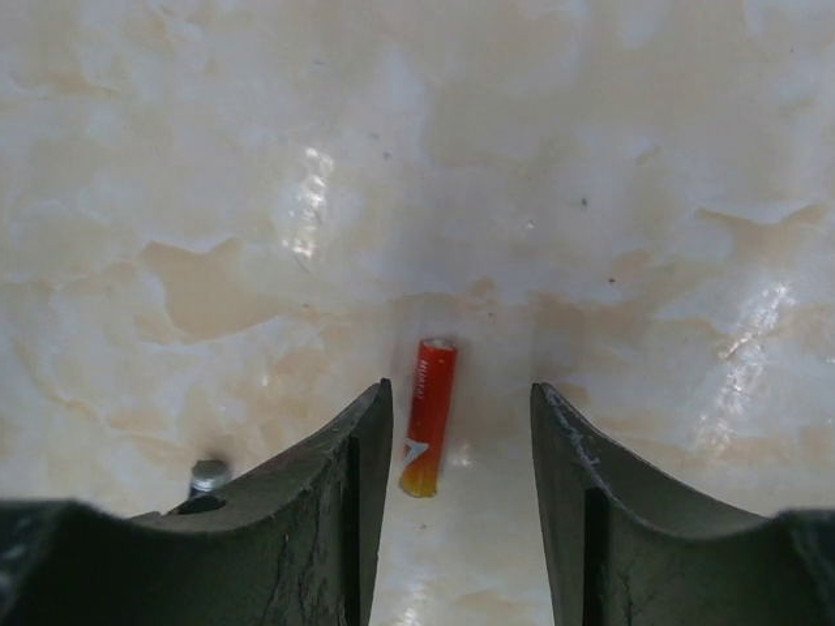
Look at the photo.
How far laterally do the gripper fingers have to travel to be aligned with the red battery, in cm? Answer: 1.0 cm to the left
How far is the red battery from me, looking through this camera, in cm? Answer: 15.1 cm
